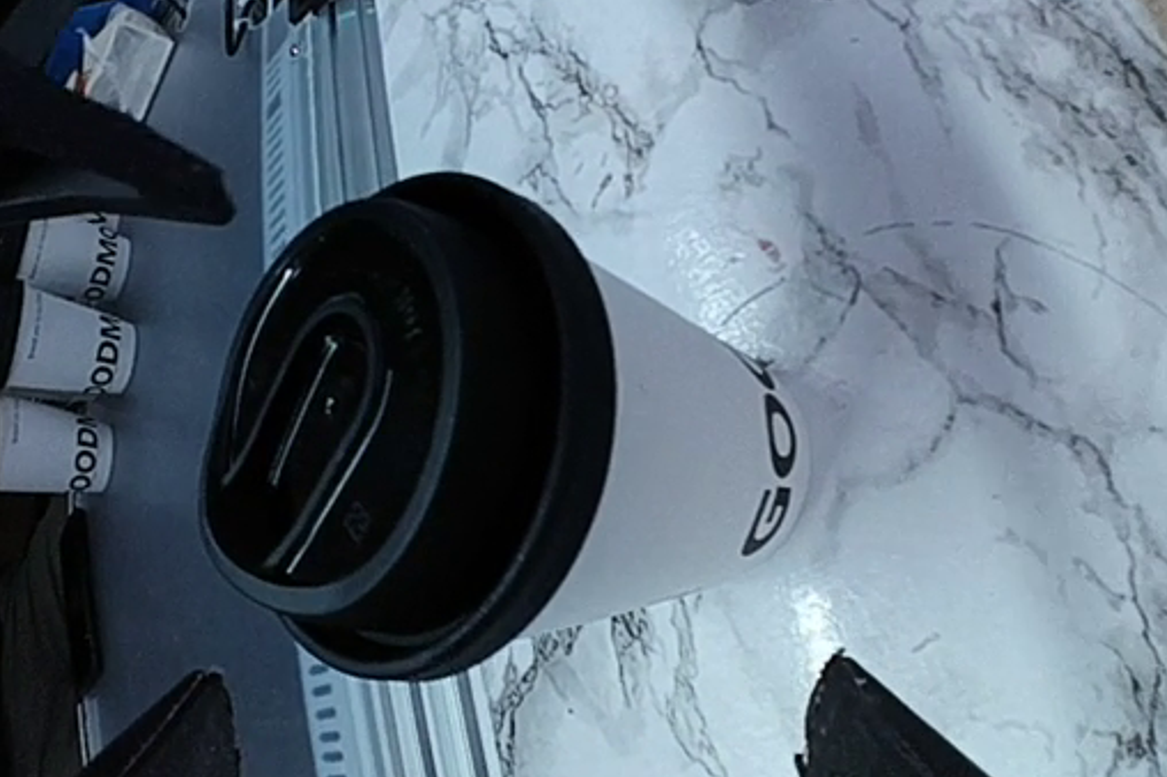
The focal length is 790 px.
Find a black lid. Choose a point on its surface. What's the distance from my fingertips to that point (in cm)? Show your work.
Where the fingertips would meet: at (522, 720), depth ≈ 9.4 cm
Black lid: at (407, 463), depth ≈ 10.9 cm
Forward = object depth - fingertip depth = 10.9 - 9.4 = 1.5 cm
Right of the fingertips ≈ -1.6 cm
Down from the fingertips ≈ -3.2 cm
Distance = √(forward² + right² + down²) = √(1.5² + (-1.6)² + (-3.2)²) = 3.9 cm
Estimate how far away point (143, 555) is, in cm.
50.7
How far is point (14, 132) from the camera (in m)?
0.101
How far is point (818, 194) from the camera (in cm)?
20.5
